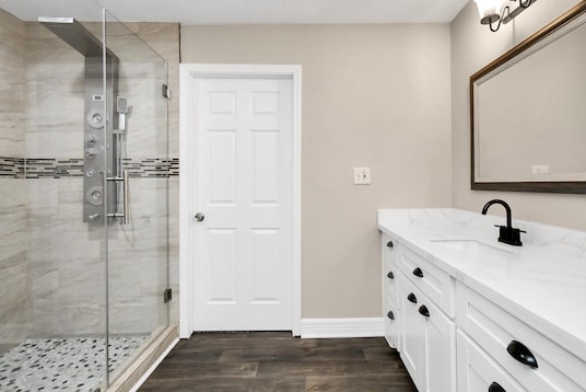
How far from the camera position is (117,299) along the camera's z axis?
6.39 ft

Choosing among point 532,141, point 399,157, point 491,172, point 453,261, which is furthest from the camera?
point 399,157

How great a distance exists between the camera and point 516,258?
44.2 inches

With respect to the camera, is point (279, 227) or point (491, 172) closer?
point (491, 172)

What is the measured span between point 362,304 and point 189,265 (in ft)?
4.34

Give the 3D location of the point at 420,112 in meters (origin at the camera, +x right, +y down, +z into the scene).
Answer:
(0.97, -0.64, 2.12)

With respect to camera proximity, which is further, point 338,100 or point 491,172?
point 338,100

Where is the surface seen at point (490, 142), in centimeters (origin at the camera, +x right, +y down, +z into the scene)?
(120, -32, 167)

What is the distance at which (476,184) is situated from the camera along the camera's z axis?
1.81 meters

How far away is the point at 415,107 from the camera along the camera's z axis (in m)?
2.12

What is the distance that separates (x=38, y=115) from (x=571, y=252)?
2.65m

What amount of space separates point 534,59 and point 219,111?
1.98 meters

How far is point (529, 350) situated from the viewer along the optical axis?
2.30 feet

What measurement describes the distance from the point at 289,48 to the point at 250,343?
84.9 inches

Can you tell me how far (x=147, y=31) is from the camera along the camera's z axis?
2.20 metres

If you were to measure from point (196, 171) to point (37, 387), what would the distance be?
4.65 ft

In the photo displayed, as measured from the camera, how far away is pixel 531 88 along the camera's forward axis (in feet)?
4.34

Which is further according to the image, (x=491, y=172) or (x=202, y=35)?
(x=202, y=35)

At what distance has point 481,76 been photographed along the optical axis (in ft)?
5.59

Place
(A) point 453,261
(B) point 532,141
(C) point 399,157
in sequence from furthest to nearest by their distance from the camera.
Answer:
(C) point 399,157 → (B) point 532,141 → (A) point 453,261

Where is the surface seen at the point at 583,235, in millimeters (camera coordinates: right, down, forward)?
(1147, 157, 1080)

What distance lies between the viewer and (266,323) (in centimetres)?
233

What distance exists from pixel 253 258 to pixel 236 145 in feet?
2.91
